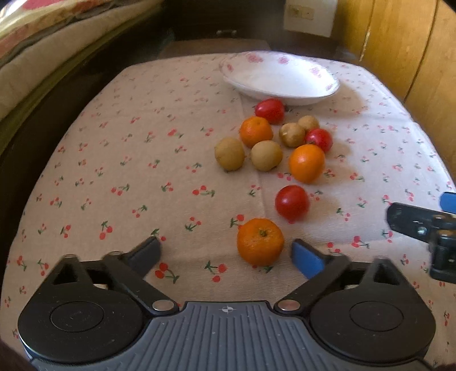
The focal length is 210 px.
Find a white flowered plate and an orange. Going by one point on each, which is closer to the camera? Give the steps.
White flowered plate: at (296, 80), depth ≈ 31.1 cm
Orange: at (260, 239), depth ≈ 13.7 cm
Comparison: 13.7 < 31.1
Closer: orange
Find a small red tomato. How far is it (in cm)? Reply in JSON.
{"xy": [319, 137], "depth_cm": 20.0}
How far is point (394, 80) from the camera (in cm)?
62.1
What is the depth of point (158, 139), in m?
0.227
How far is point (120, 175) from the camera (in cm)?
19.7
